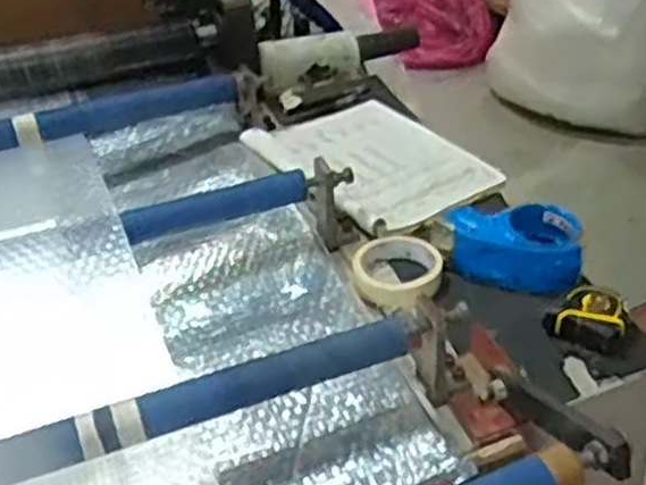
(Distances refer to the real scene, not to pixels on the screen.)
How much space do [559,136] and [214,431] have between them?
7.213 ft

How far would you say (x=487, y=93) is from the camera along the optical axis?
9.446 ft

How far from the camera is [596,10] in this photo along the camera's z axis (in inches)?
93.09

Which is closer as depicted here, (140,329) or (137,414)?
(137,414)

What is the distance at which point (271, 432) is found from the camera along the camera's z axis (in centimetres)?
76.9

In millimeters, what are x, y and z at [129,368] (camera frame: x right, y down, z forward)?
(-164, 109, 768)

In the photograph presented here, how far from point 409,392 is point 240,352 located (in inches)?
6.79

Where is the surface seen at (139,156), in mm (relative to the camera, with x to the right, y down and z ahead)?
(-252, -118, 1247)

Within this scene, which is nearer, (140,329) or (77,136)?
(140,329)

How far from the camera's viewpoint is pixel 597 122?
2.606m

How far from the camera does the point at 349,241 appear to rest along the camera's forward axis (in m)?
1.022

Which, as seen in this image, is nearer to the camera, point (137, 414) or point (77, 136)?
point (137, 414)

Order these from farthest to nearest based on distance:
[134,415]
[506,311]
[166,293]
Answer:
[166,293] > [506,311] > [134,415]

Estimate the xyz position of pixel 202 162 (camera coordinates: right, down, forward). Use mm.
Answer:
(-154, -102, 1163)

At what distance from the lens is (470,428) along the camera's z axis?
0.773m

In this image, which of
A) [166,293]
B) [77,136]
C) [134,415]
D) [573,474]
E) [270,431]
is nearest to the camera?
[573,474]

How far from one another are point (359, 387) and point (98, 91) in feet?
2.186

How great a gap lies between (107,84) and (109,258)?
494mm

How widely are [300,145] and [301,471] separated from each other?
0.551 m

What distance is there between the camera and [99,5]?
1.373m

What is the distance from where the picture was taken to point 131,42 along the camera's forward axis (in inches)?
49.97

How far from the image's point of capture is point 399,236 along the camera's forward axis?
95.9cm

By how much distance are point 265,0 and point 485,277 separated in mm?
699
